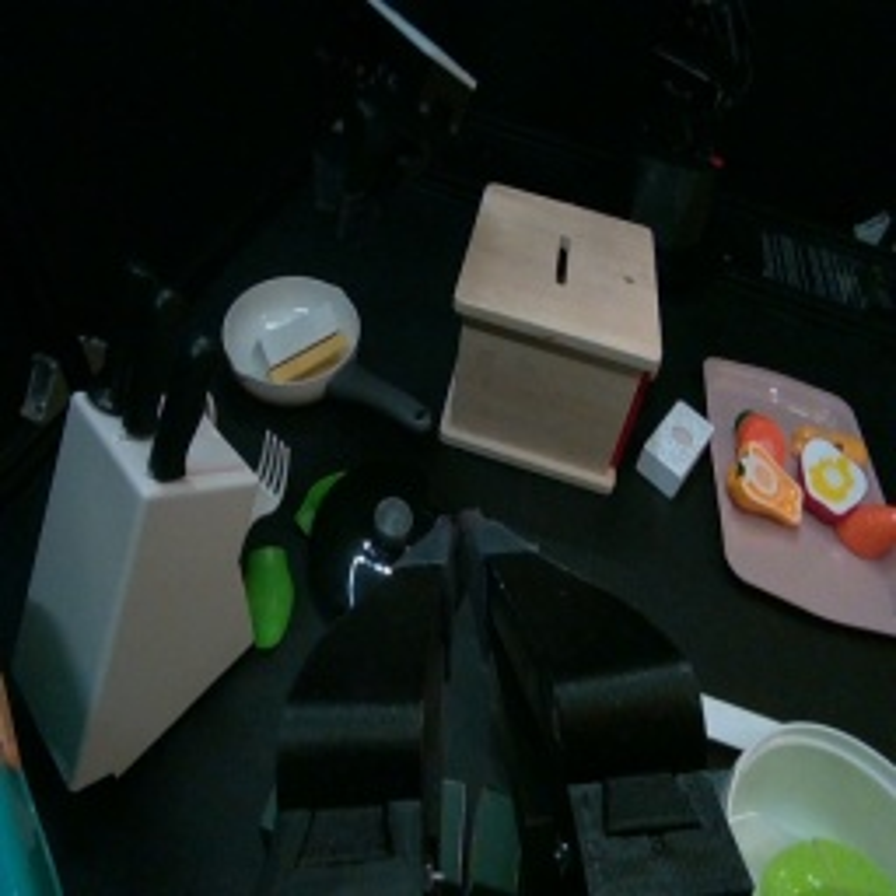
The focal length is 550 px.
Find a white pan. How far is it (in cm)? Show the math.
Location: (274, 302)
Endpoints: (322, 398), (342, 291)
Size in the image = sqrt((342 - 322)^2 + (398 - 291)^2) = 109 px
Physical size ≈ 9.9 cm
Distance from the camera = focal length * physical size / size in the image = 550 * 9.9 / 109 = 50.0 cm
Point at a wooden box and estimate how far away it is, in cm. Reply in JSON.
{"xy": [558, 351], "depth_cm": 40.2}
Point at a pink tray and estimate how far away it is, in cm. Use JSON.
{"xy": [806, 568], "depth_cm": 43.4}
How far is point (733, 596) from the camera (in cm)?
41.5
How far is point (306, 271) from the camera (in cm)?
57.0
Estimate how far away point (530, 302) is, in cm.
40.0
